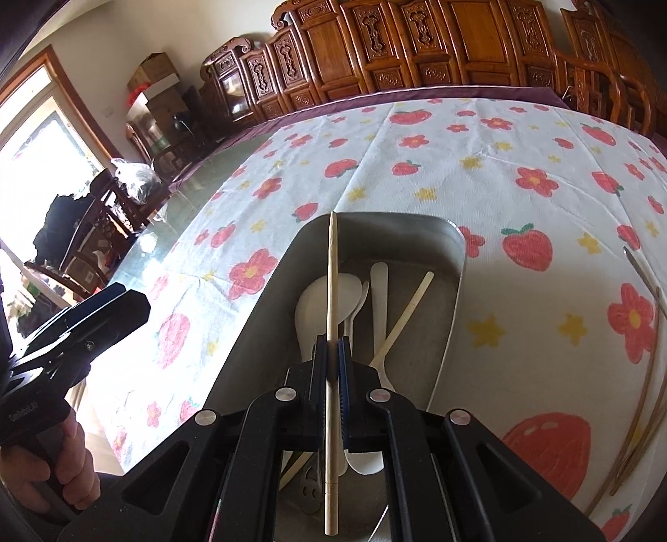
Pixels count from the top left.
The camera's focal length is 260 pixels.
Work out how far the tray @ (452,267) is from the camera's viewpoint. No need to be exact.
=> about 17 cm
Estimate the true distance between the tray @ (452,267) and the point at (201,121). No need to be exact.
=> about 197 cm
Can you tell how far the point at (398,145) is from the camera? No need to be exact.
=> about 33 cm
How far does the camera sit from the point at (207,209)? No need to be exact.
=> about 45 cm
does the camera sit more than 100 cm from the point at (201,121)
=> yes
